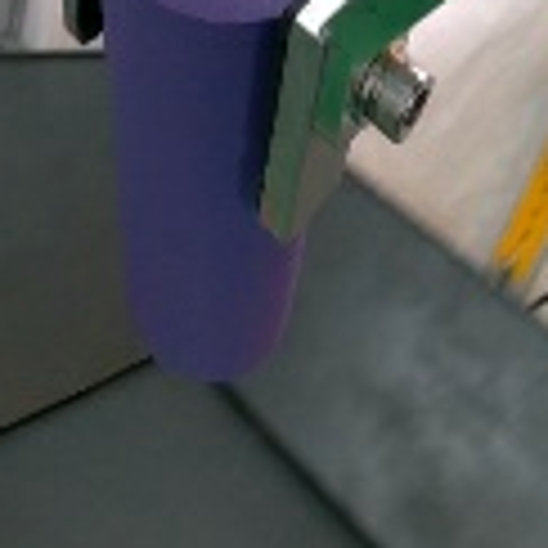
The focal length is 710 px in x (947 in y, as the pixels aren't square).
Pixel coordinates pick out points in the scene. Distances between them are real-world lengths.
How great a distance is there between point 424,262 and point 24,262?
0.36m

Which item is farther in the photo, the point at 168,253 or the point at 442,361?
the point at 442,361

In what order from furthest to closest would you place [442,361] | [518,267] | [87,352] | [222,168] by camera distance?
[518,267]
[442,361]
[87,352]
[222,168]

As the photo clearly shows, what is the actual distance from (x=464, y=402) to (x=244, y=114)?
0.53 m

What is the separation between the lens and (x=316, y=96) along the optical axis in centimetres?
12.2

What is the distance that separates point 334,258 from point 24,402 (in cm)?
30.7

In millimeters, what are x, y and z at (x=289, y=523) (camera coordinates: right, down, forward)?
(11, 149, 580)

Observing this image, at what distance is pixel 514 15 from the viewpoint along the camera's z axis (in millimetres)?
689

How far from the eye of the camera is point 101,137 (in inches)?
23.64

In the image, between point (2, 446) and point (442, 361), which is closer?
point (2, 446)

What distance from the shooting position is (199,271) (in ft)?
0.52

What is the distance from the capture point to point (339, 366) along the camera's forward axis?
64.5 centimetres

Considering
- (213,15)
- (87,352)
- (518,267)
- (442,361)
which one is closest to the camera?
(213,15)

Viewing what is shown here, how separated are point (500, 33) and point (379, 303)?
0.741 ft

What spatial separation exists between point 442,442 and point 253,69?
1.720ft

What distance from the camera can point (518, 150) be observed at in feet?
2.34

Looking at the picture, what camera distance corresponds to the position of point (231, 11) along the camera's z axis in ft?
0.40

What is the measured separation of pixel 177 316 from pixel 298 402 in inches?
18.67

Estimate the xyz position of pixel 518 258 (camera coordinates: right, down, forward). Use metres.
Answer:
(0.224, -0.012, 0.703)

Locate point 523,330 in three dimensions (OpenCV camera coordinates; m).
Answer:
(0.208, 0.035, 0.644)

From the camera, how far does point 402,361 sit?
0.64m

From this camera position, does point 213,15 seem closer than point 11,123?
Yes

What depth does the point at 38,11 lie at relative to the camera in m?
1.04
